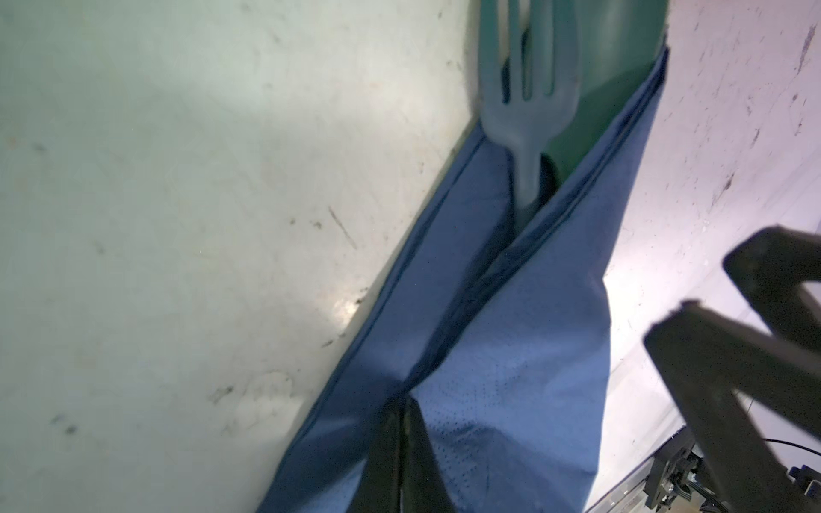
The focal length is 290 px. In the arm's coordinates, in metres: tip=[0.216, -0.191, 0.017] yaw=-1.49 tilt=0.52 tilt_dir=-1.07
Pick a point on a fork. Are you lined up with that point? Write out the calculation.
Fork: at (524, 111)
Where the gripper would land: (393, 409)
Offset right in the image ≈ 0.033 m
Offset up in the image ≈ 0.088 m
Image right, in the arm's axes = (cos(yaw), sin(yaw)) = (cos(-1.49), sin(-1.49)) = (0.081, -0.997)
Image up, in the arm's axes = (-sin(yaw), cos(yaw)) = (0.997, 0.081)
Move = offset right × image right + offset up × image up = 0.033 × (0.081, -0.997) + 0.088 × (0.997, 0.081) = (0.090, -0.026) m
New position = tip + move = (0.216, -0.191) + (0.090, -0.026) = (0.306, -0.217) m
Distance to move = √(0.090² + (-0.026)²) = 0.094 m
Lined up (within 0.02 m)? 0.094 ≥ 0.02, so no
